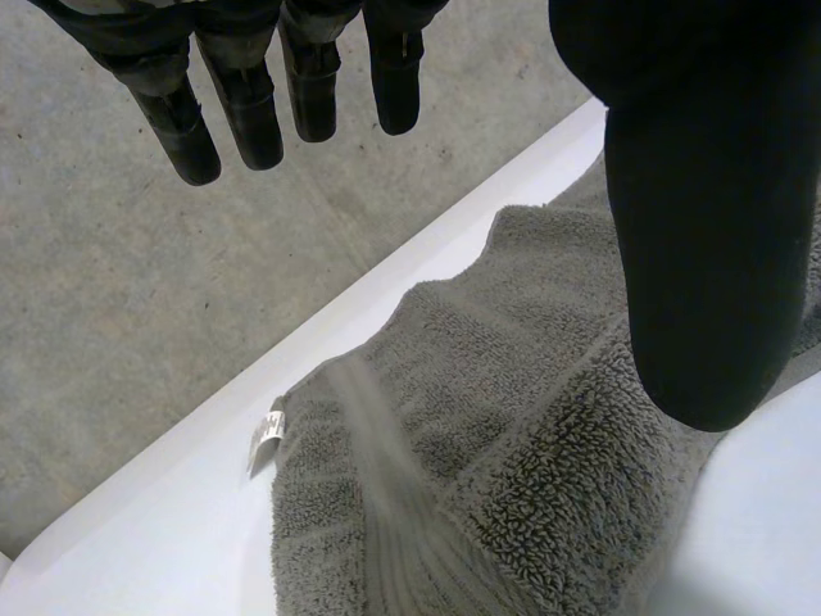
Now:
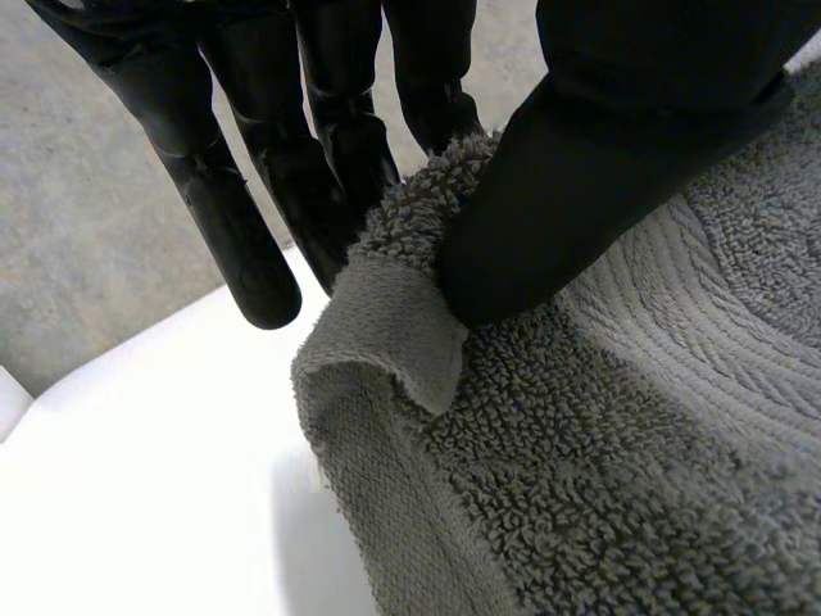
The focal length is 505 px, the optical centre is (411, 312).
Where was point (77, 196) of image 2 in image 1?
[38, 371]
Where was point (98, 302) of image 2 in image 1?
[65, 459]
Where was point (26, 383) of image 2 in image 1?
[4, 547]
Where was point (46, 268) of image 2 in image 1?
[15, 439]
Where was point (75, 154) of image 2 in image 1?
[32, 336]
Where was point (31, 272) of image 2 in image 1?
[1, 445]
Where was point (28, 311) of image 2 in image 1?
[2, 479]
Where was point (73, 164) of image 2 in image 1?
[32, 345]
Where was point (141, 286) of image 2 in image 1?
[104, 437]
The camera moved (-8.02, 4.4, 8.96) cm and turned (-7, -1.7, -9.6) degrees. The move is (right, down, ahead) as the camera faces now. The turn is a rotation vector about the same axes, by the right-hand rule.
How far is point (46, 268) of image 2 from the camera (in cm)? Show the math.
In image 1: (15, 439)
Lens distortion: small
With the camera's turn undone = (15, 439) rotated by (7, 1.7, 9.6) degrees = (34, 310)
Disparity in y = 310 - 268 = 42 px
Pixels from centre = 310 - 312 = -2 px
Depth = (focal length × move down - pixels from centre × move ahead) / disparity = (505 × 4.4 - (-2) × 8.96) / 42 = (2222 - (-17.92)) / 42 = 2239.92 / 42 = 53.3 cm
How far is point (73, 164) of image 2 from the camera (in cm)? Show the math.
In image 1: (32, 345)
Lens distortion: small
With the camera's turn undone = (32, 345) rotated by (7, 1.7, 9.6) degrees = (57, 222)
Disparity in y = 222 - 164 = 58 px
Pixels from centre = 222 - 312 = -90 px
Depth = (focal length × move down - pixels from centre × move ahead) / disparity = (505 × 4.4 - (-90) × 8.96) / 58 = (2222 - (-806.4)) / 58 = 3028.4 / 58 = 52.2 cm
